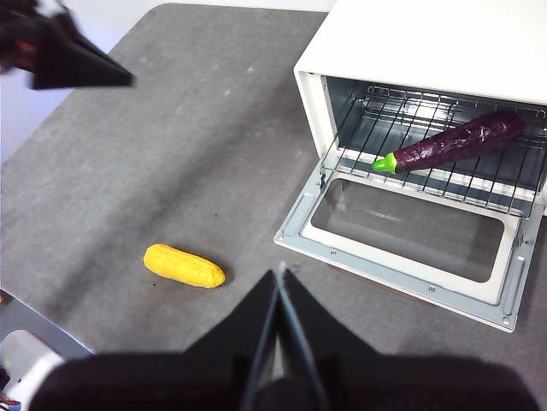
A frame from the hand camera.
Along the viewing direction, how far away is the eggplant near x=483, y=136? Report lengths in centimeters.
Its depth is about 43.2 centimeters.

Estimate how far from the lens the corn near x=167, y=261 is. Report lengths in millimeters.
Depth: 547 millimeters.

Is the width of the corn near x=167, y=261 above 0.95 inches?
yes

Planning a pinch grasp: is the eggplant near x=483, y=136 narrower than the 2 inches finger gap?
yes

